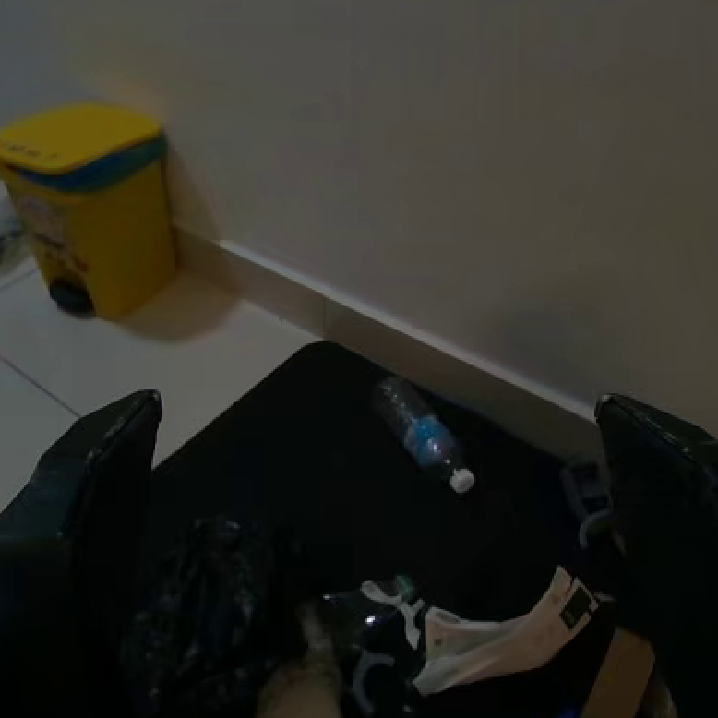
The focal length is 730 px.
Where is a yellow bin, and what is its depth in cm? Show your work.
Pixel: (85, 200)
Edge pixels: (27, 239), (166, 174)
Size in the image = √((166 − 27)² + (239 − 174)²) = 153 px
Real size ≈ 21.2 cm
Depth = focal length × real size ÷ size in the image = 730 × 21.2 ÷ 153 = 101.2 cm
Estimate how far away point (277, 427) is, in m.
0.867
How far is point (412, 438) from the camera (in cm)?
80.9
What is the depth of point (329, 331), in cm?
98.2
